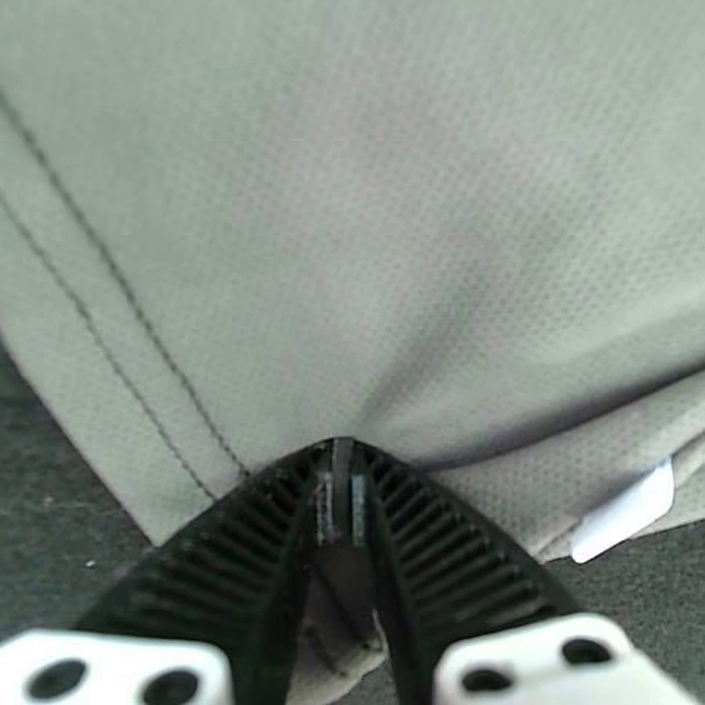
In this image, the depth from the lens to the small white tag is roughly 6 inches.
